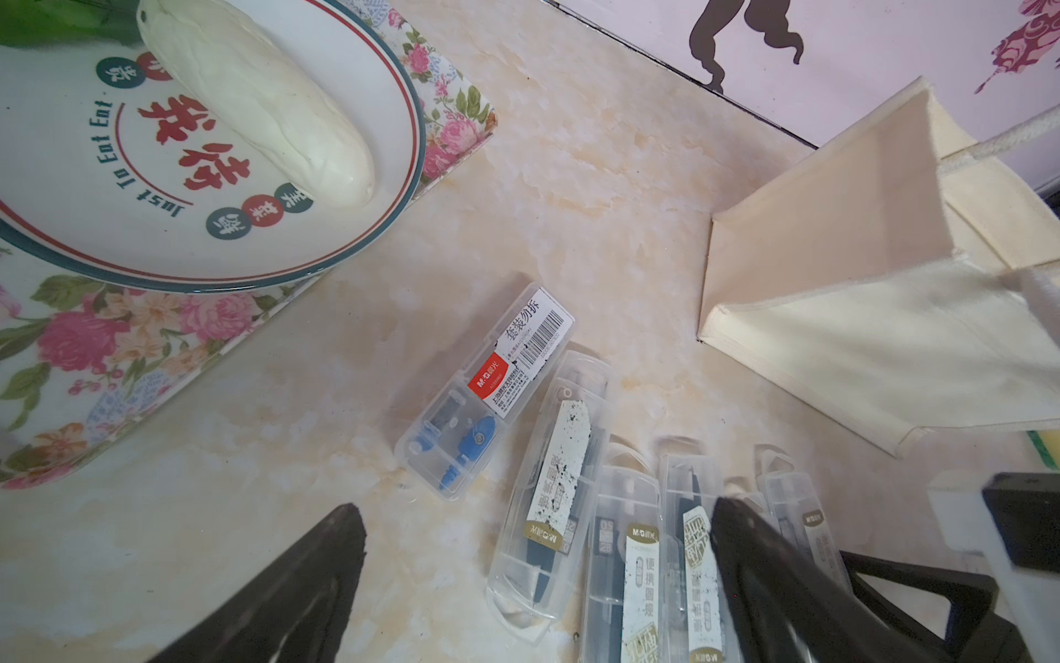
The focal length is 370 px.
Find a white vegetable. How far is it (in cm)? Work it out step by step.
Pixel: (211, 47)
Opposite edges: (229, 126), (291, 61)
Size in the image = sqrt((291 - 229)^2 + (126 - 61)^2) = 90 px
Actual size ≈ 4.2 cm
Distance = focal length * actual size / size in the image = 370 * 4.2 / 90 = 17.3 cm
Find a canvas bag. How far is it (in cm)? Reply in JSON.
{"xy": [863, 261], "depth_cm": 20.3}
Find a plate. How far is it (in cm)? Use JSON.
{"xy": [141, 196], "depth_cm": 17.7}
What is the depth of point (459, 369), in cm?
21.7
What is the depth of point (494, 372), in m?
0.21
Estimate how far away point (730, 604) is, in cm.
8.9
